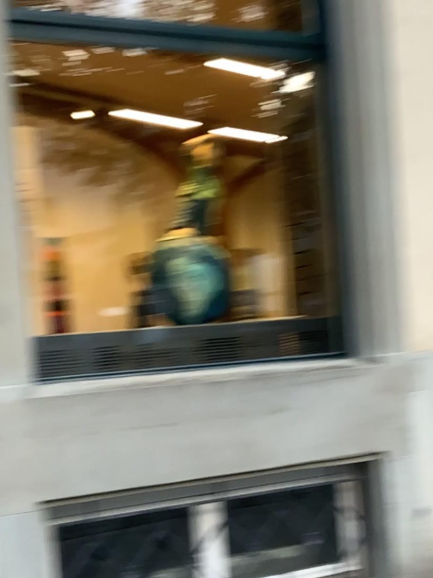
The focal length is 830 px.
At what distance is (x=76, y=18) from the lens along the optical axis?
10.4 feet

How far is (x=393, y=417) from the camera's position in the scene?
3403 mm

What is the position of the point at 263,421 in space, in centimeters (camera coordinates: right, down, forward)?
(18, 51, 319)

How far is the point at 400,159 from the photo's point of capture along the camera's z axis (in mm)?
3525

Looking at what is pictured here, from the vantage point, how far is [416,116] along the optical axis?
3568 mm

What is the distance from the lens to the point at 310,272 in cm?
384

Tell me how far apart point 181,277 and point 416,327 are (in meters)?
1.00

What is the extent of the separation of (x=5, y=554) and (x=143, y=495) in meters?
0.52

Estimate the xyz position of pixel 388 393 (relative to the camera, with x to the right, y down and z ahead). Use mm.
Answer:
(702, 428, 3404)

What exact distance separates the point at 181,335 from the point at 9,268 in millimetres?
845

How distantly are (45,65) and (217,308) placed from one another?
1.23m

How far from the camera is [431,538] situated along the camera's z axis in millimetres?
3444

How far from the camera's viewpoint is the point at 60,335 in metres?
3.00

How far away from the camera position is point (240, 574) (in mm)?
3270

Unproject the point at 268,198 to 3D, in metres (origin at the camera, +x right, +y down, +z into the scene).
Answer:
(0.23, -0.40, 3.78)

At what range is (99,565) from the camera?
2.95 meters

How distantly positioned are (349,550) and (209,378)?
100cm
